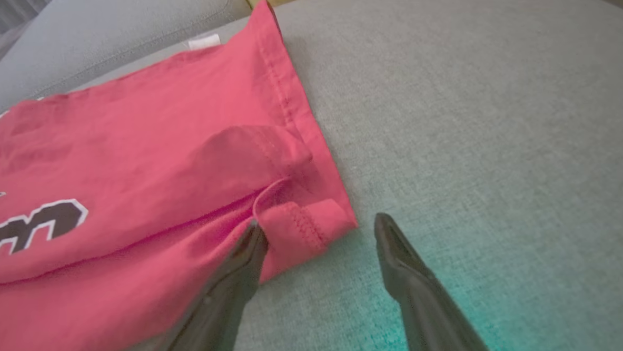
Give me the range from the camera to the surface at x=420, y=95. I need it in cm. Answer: In this image, the depth of the surface at x=420, y=95 is roughly 15.9 centimeters.
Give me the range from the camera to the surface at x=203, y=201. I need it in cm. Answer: In this image, the depth of the surface at x=203, y=201 is roughly 11.3 centimeters.
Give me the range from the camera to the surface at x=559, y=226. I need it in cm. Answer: In this image, the depth of the surface at x=559, y=226 is roughly 10.2 centimeters.
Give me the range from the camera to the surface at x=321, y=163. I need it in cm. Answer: In this image, the depth of the surface at x=321, y=163 is roughly 13.1 centimeters.
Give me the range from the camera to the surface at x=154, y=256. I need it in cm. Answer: In this image, the depth of the surface at x=154, y=256 is roughly 11.1 centimeters.
